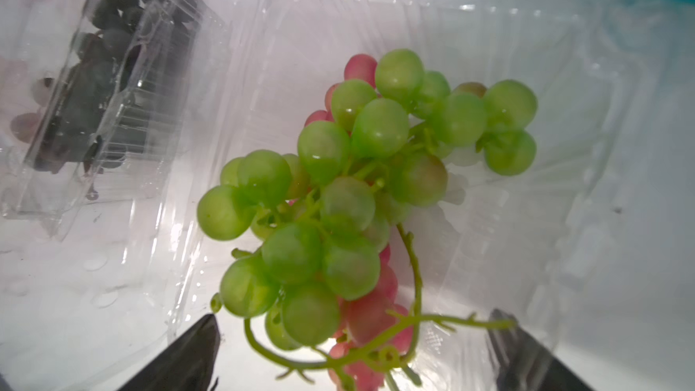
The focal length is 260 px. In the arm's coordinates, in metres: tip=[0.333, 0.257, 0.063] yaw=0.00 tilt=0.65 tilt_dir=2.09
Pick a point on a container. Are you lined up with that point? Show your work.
Container: pixel (513, 241)
Where the gripper would land if lowered straight down: (383, 293)
Offset right in the image ≈ 0.062 m
Offset up in the image ≈ 0.029 m
Image right, in the arm's axes = (cos(yaw), sin(yaw)) = (cos(0.00), sin(0.00)) = (1.000, 0.000)
Image up, in the arm's axes = (-sin(yaw), cos(yaw)) = (0.000, 1.000)
Move = offset right * image right + offset up * image up = 0.062 * (1.000, 0.000) + 0.029 * (0.000, 1.000) = (0.062, 0.029) m
Target = tip + move = (0.333, 0.257) + (0.062, 0.029) = (0.395, 0.286) m
Distance to move = sqrt(0.062^2 + 0.029^2) = 0.068 m
Lined up (within 0.02 m)? 0.068 >= 0.02, so no
